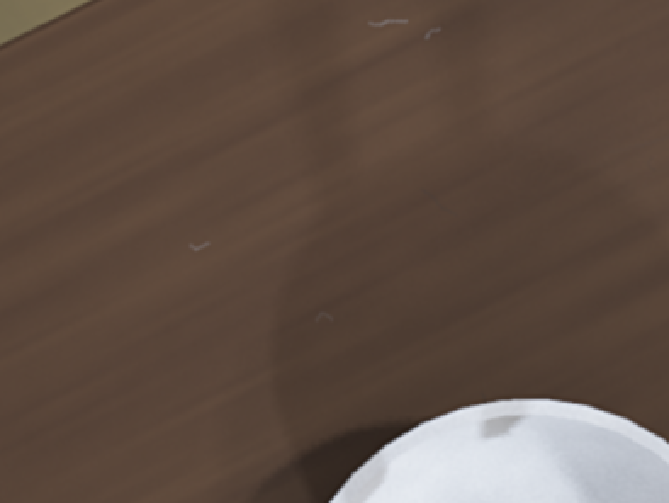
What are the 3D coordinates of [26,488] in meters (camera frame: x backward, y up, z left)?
(-0.199, -0.055, 0.071)

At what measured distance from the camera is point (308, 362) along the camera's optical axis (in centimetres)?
19.4

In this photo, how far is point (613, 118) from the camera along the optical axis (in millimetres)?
187

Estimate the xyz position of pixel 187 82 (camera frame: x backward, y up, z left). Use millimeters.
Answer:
(-193, 39, 34)

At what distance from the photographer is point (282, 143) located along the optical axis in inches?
7.57

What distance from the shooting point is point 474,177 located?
190 mm

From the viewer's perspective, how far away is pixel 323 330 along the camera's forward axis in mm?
193

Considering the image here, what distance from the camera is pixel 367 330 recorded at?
0.632 ft

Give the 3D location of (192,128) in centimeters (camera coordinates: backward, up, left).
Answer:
(-19.4, 2.8, 3.2)

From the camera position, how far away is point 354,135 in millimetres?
191

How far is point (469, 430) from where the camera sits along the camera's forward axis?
0.172 meters

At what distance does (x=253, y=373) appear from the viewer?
19.5 cm
